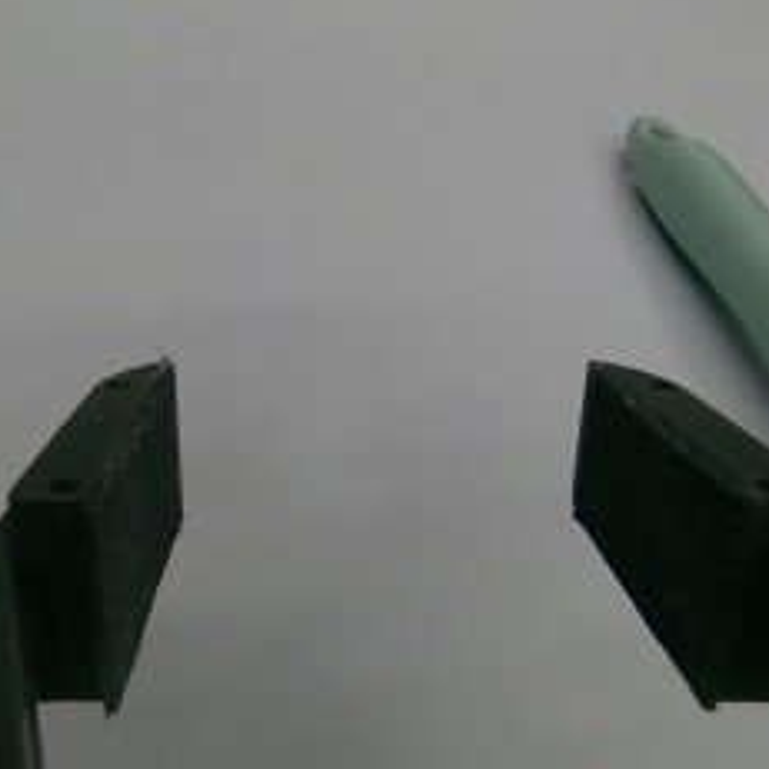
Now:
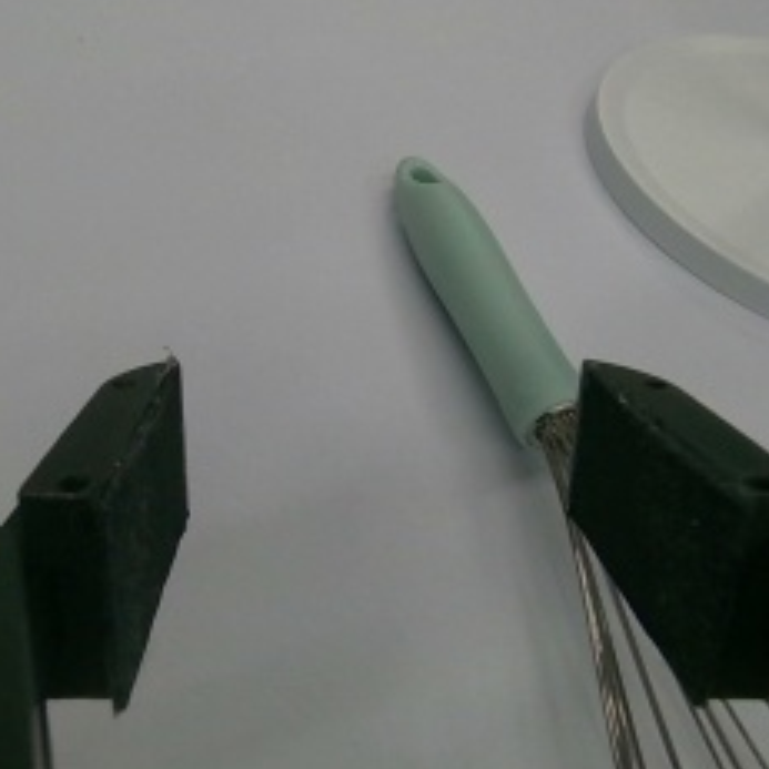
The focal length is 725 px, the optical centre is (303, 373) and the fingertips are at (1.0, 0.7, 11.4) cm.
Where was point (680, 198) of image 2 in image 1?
out of view
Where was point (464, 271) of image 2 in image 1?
[725, 224]
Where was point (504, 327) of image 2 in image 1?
out of view
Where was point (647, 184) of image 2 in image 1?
out of view
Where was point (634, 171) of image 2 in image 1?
out of view
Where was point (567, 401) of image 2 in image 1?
out of view
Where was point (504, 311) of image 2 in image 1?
out of view
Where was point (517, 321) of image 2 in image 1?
out of view
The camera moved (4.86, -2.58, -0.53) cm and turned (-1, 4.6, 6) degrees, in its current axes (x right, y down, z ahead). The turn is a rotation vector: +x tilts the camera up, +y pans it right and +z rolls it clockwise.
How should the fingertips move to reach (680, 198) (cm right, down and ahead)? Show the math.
Match in image 1: out of view, so can't triangulate
Depth ≈ 26.6 cm
Right of the camera ≈ 14.0 cm
Down from the camera ≈ -6.5 cm
Offset = (right, down, depth) − fingertips = (14.0, -6.5, 26.6) − (1.0, 0.7, 11.4) = (13.0, -7.2, 15.2) cm
Between the fingers? no
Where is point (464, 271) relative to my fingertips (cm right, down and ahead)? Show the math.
Match in image 1: (725, 224)
Lens distortion: small
Corrected for the turn = (725, 224) rotated by (1, -4.6, -6) degrees = (635, 178)
Parallax in x = 635 − 464 = 171 px
Pixels from centre = 635 − 303 = 332 px
Depth = (focal length × move right − pixels from centre × move ahead) ÷ parallax = (725 × 4.86 − 332 × (-0.53)) ÷ 171 = (3523.5 − (-175.96)) ÷ 171 = 3699.46 ÷ 171 = 21.6 cm
Right of the camera = (x − centre x) × depth ÷ focal length = (464 − 303) × 21.6 ÷ 725 = 4.8 cm
Down from the camera = (y − centre y) × depth ÷ focal length = (271 − 373) × 21.6 ÷ 725 = -3.0 cm
Offset = (right, down, depth) − fingertips = (4.8, -3.0, 21.6) − (1.0, 0.7, 11.4) = (3.8, -3.7, 10.2) cm
Between the fingers? no
